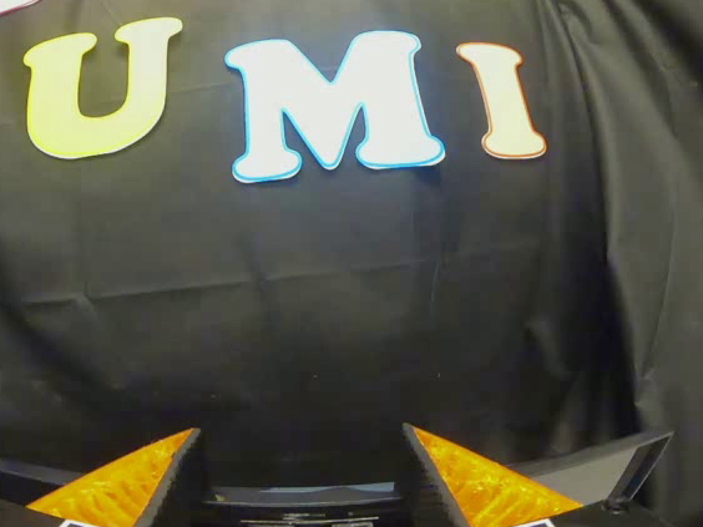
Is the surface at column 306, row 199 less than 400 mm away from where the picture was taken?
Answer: nope
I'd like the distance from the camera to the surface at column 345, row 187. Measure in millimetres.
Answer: roughly 683 mm
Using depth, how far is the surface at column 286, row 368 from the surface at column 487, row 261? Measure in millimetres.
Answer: roughly 441 mm
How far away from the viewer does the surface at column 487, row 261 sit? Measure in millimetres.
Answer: roughly 755 mm
